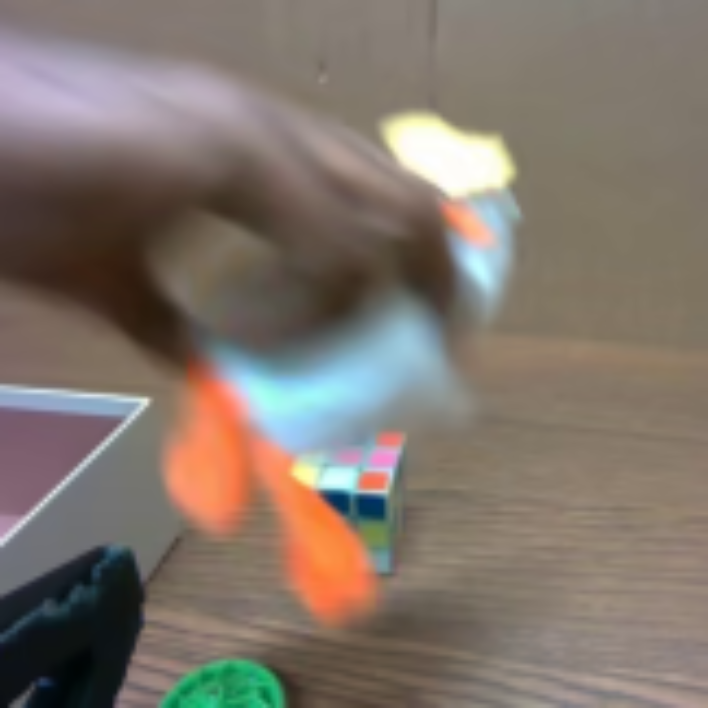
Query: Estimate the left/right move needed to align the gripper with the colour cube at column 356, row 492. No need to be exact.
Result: Left by 40 mm
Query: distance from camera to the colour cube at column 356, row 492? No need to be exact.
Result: Roughly 329 mm
